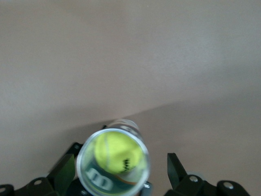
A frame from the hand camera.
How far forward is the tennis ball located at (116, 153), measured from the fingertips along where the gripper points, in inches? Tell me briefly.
1.3 in forward.

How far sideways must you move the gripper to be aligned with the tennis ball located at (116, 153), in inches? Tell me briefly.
My estimate is 0.3 in to the left.

